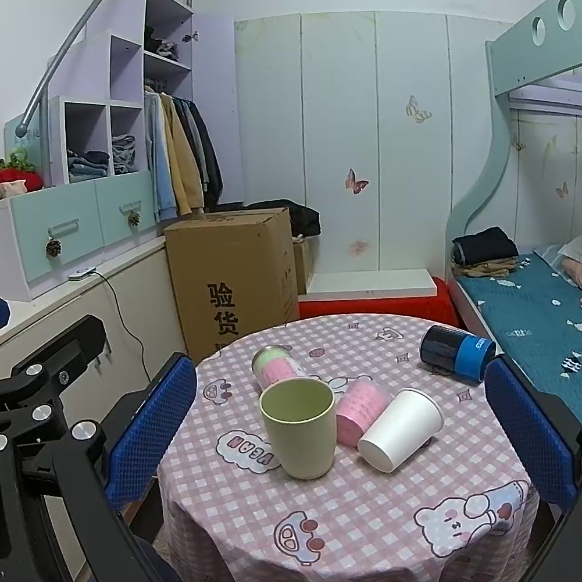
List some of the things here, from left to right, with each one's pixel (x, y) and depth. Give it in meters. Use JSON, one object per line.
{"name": "black folded clothing", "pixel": [95, 157], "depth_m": 1.038}
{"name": "black hanging garment", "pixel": [214, 181], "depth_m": 1.756}
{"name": "cardboard box", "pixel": [233, 274], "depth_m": 1.296}
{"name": "white paper cup", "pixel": [298, 414], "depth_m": 0.387}
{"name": "cardboard box", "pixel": [304, 248], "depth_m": 1.740}
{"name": "pink cup", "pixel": [364, 401], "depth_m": 0.413}
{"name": "white paper cup", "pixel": [413, 417], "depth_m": 0.370}
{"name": "blue can", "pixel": [465, 355], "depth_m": 0.497}
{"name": "black folded clothing", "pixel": [491, 243], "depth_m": 1.694}

